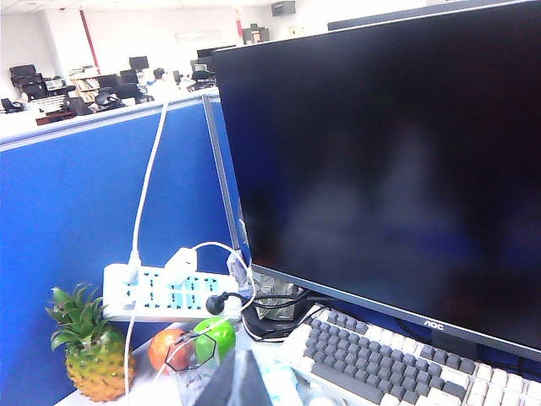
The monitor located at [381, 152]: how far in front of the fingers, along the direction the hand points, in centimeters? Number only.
33.2
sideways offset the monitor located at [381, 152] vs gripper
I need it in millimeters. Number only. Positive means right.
+120
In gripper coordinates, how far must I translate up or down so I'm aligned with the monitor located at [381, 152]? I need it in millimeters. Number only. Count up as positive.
-94
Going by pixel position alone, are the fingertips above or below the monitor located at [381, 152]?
below
